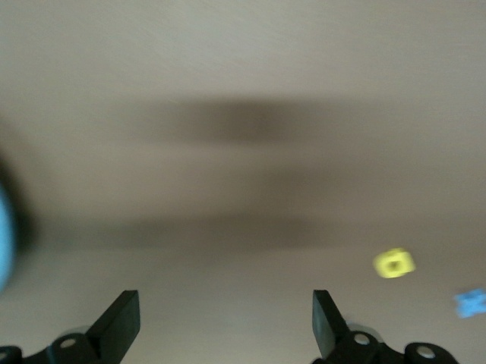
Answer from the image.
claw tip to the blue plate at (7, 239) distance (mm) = 172
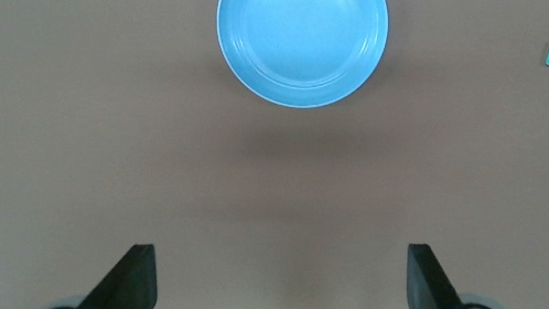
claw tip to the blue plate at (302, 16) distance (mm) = 376
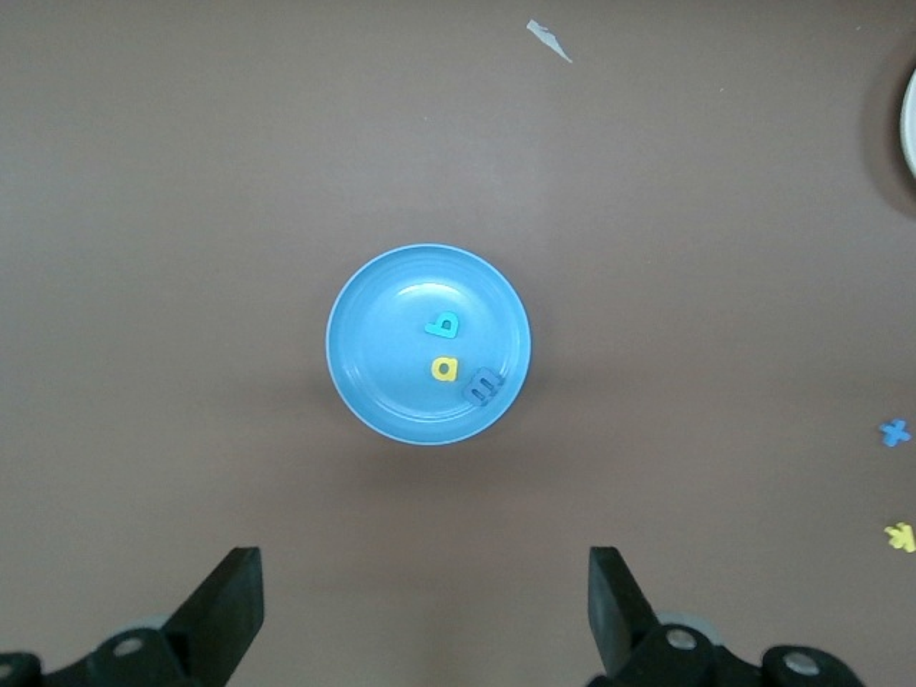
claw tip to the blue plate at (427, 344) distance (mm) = 398
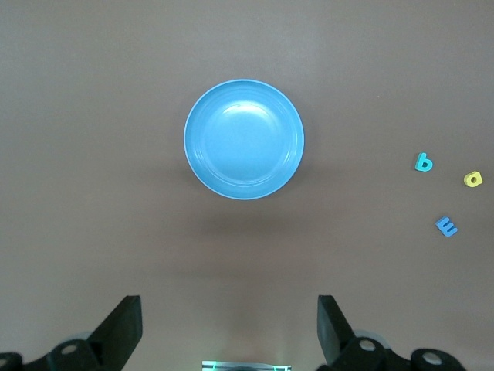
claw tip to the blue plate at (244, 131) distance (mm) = 376
